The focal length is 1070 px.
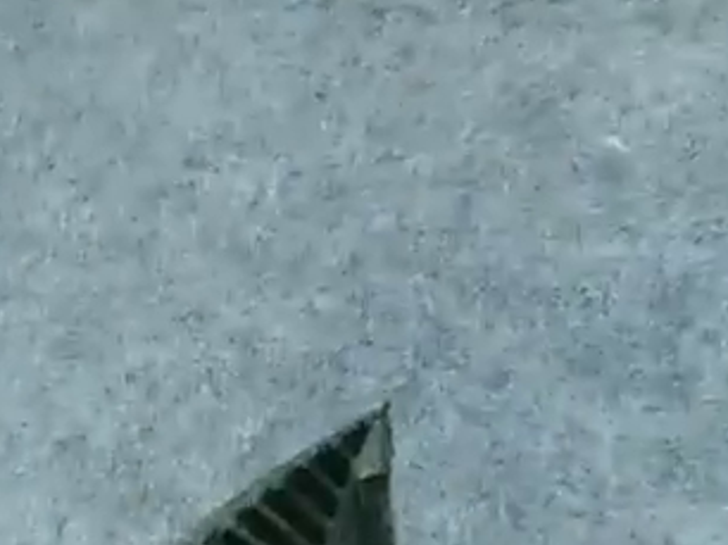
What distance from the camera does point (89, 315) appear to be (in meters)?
0.287

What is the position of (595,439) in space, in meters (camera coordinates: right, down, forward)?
(0.045, 0.032, 0.206)

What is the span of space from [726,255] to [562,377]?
0.040 m

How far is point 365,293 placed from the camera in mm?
244

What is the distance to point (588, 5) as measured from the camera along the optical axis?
0.772 ft

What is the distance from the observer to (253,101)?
28.0cm

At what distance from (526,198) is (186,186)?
97 mm

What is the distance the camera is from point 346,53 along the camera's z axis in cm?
26.8

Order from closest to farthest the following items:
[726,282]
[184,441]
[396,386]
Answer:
[726,282] → [396,386] → [184,441]

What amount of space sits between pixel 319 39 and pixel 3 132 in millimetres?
112

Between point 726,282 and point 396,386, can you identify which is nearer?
point 726,282

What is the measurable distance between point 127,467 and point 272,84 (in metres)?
0.102

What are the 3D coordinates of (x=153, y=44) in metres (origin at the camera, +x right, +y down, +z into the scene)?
(-0.059, -0.064, 0.306)

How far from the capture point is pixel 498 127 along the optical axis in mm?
239

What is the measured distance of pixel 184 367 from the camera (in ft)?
0.870

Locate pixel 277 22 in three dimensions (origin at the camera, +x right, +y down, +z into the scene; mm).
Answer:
(-23, -65, 284)

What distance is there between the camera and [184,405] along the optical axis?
0.262m

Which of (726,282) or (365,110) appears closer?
(726,282)

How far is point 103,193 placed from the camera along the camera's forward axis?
0.980ft

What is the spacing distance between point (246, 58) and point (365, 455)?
0.592ft

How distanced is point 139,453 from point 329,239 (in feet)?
0.230

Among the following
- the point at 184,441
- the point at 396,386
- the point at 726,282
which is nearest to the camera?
the point at 726,282

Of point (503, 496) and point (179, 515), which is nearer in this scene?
point (503, 496)
